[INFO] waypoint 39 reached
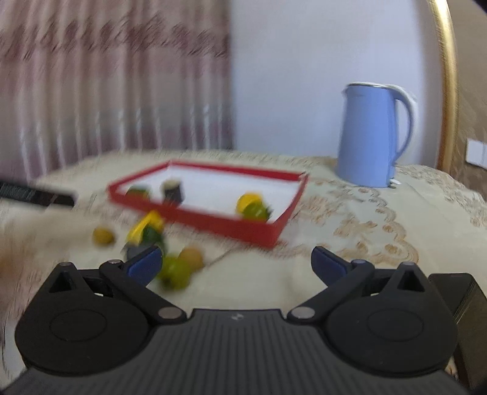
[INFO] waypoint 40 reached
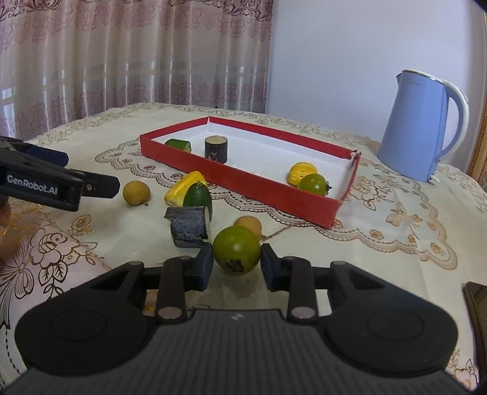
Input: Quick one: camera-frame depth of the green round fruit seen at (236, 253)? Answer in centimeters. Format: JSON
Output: {"result_cm": 13.0}
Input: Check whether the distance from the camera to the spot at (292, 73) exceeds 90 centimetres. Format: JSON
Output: {"result": true}
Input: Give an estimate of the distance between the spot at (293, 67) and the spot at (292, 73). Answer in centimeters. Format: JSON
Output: {"result_cm": 4.3}
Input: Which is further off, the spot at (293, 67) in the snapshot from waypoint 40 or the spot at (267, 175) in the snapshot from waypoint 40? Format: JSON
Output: {"result": "spot at (293, 67) in the snapshot from waypoint 40"}
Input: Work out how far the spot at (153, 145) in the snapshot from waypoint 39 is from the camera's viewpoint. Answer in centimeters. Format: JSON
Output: {"result_cm": 114.6}
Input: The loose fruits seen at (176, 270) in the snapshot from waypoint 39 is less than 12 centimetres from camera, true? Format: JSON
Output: {"result": false}
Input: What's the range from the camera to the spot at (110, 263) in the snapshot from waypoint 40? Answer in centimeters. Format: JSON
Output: {"result_cm": 16.0}
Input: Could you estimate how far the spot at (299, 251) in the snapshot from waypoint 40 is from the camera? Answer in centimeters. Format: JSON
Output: {"result_cm": 19.8}
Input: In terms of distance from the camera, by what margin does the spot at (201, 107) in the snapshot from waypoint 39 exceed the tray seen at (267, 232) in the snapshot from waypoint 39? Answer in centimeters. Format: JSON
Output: {"result_cm": 108.5}
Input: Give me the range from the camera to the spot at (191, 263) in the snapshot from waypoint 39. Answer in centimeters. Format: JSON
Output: {"result_cm": 21.2}
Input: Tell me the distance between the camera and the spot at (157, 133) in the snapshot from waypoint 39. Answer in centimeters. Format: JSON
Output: {"result_cm": 112.6}
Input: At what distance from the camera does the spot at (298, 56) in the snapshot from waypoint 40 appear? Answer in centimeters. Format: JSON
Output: {"result_cm": 111.0}
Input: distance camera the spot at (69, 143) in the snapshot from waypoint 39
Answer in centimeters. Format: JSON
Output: {"result_cm": 81.0}
